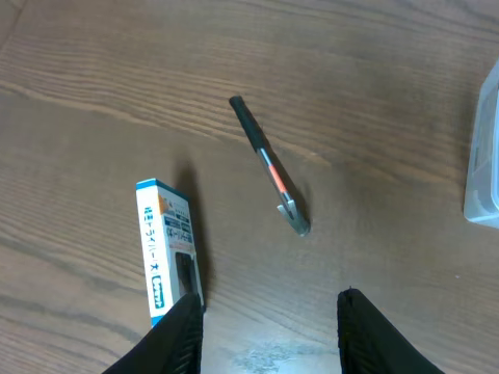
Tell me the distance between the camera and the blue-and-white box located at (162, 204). 318 mm
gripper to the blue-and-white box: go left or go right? left
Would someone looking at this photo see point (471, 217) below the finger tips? no
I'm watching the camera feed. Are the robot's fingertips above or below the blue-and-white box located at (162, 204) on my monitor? below
